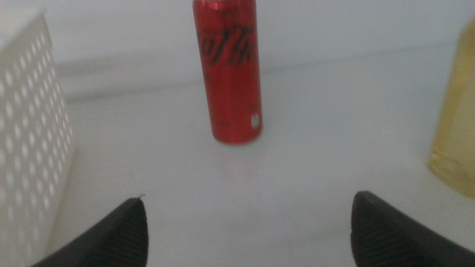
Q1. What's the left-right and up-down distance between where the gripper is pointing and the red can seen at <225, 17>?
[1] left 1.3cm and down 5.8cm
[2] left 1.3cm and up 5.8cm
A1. 2

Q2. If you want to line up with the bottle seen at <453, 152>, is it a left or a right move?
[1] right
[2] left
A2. 1

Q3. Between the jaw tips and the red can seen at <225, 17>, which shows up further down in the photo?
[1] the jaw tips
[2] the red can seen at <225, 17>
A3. 1

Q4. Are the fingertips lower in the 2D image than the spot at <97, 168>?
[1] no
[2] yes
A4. 2

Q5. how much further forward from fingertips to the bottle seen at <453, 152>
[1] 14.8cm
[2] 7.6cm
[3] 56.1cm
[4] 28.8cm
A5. 1

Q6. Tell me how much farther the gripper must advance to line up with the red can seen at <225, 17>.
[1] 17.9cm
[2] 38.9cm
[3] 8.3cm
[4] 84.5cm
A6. 1

